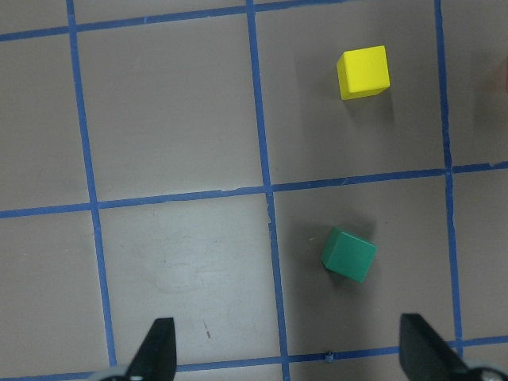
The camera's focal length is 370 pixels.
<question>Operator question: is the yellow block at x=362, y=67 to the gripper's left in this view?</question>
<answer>no</answer>
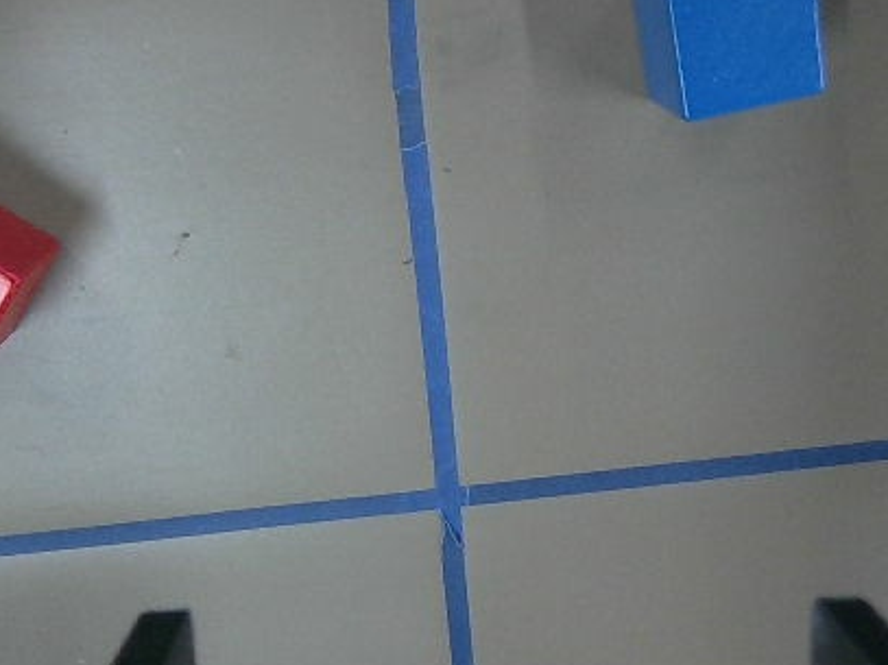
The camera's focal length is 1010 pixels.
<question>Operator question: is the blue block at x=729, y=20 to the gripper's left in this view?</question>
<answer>no</answer>
